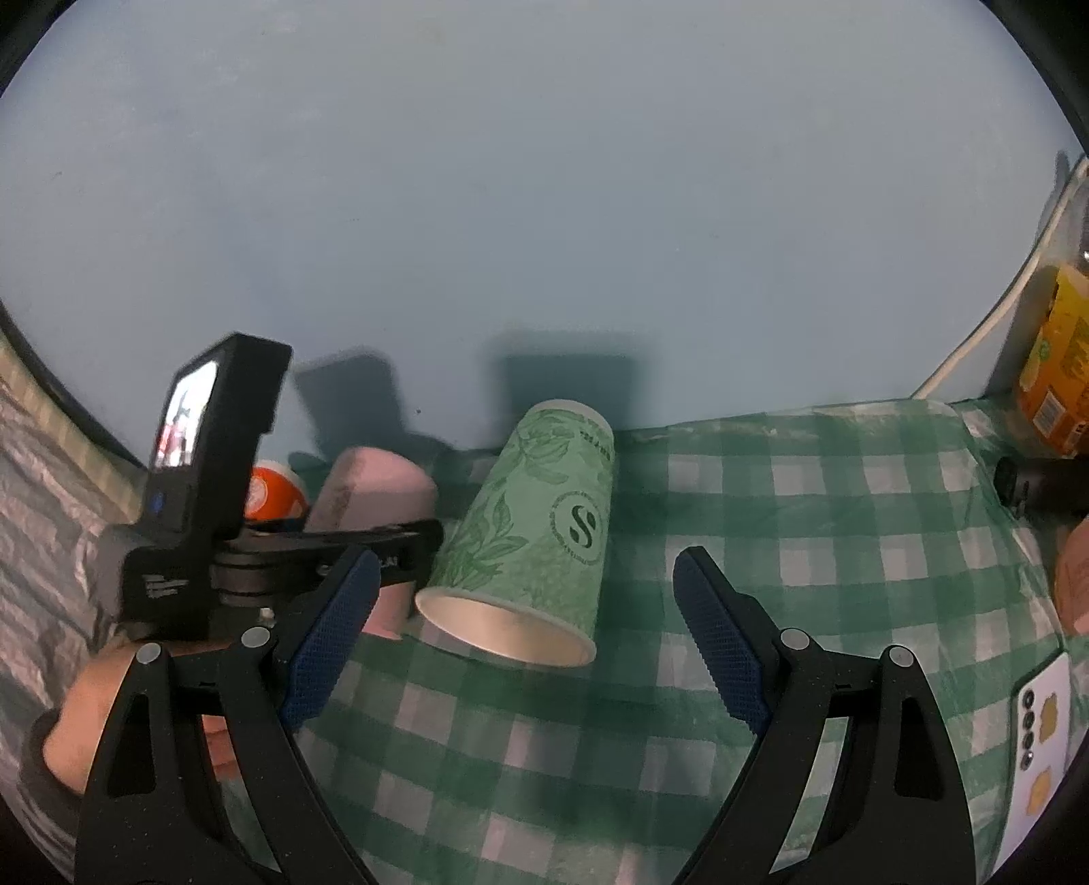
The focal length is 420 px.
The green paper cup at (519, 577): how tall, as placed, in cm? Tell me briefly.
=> The green paper cup at (519, 577) stands 8.4 cm high.
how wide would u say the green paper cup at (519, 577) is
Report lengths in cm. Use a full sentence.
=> Width-wise, the green paper cup at (519, 577) comes in at 7.1 cm.
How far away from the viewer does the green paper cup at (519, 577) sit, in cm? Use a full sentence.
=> Relative to the camera, the green paper cup at (519, 577) sits at a depth of 15.9 cm.
